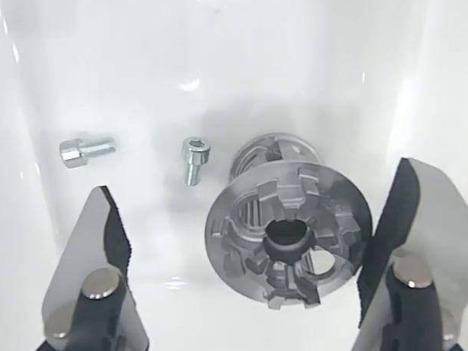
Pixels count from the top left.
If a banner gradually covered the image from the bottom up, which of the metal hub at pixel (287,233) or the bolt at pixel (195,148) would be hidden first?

the metal hub

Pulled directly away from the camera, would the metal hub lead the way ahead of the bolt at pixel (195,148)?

no

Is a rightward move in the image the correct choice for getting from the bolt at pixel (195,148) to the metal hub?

yes

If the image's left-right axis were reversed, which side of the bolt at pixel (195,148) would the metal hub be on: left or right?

left

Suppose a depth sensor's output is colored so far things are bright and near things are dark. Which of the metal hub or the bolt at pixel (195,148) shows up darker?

the metal hub

